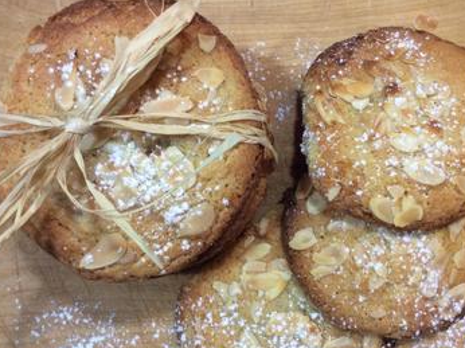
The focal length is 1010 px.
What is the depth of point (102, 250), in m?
0.346
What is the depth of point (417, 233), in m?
0.362
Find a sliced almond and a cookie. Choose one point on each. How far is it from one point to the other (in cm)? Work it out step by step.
Sliced almond: at (105, 251), depth ≈ 34.6 cm
Cookie: at (136, 155), depth ≈ 34.1 cm
Difference in the image plane ≈ 3.5 cm
Depth difference = 34.6 - 34.1 = 0.5 cm
Straight-line distance = √(difference in the image plane² + depth difference²) = √(3.5² + 0.5²) = 3.5 cm
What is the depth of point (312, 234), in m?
0.371
